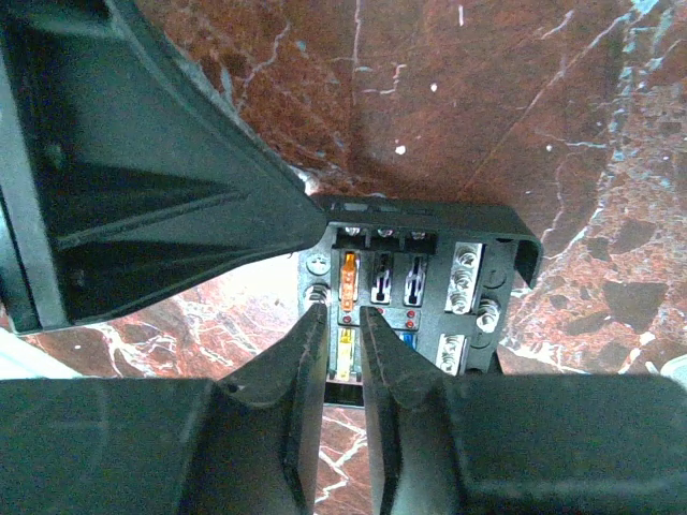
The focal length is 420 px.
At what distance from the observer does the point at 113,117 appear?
8.4cm

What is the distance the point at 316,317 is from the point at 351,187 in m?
0.06

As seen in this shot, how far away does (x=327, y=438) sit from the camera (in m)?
0.23

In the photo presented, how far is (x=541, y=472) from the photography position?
29mm

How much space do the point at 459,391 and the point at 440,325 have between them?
134 millimetres

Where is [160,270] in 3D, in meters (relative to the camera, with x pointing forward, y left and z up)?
(0.110, 0.049, -0.003)

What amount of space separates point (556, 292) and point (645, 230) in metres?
0.04

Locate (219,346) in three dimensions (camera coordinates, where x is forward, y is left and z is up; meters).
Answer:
(0.213, 0.064, -0.043)

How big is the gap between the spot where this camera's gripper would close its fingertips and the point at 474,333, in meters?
0.06

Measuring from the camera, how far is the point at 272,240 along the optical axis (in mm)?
128

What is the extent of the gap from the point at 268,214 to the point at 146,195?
3.5cm

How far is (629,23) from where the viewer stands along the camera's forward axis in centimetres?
13.6

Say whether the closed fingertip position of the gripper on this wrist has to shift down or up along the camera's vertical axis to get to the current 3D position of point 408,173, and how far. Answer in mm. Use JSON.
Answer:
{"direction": "up", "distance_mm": 52}

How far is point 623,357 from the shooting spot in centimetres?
19.2

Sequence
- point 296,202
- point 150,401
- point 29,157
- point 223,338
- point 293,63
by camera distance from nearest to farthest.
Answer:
point 150,401, point 29,157, point 296,202, point 293,63, point 223,338

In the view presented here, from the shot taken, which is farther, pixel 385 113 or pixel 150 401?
pixel 385 113

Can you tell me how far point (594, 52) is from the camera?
14.0cm

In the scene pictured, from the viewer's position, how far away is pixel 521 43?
0.463 feet

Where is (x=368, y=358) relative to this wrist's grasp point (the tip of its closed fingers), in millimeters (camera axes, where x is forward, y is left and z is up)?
(-54, -11, -4)

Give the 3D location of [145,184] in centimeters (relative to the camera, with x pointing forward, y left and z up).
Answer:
(9.7, 4.6, 1.8)

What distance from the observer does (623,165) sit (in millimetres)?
155

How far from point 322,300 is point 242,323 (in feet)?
0.19

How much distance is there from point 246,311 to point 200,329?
2.8cm

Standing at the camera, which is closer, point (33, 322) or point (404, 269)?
point (33, 322)

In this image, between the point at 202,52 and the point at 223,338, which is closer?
the point at 202,52

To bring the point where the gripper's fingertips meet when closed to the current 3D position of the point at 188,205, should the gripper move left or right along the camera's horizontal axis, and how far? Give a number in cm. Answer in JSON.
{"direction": "left", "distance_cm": 3.3}

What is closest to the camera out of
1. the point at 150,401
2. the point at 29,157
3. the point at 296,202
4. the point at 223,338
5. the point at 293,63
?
the point at 150,401
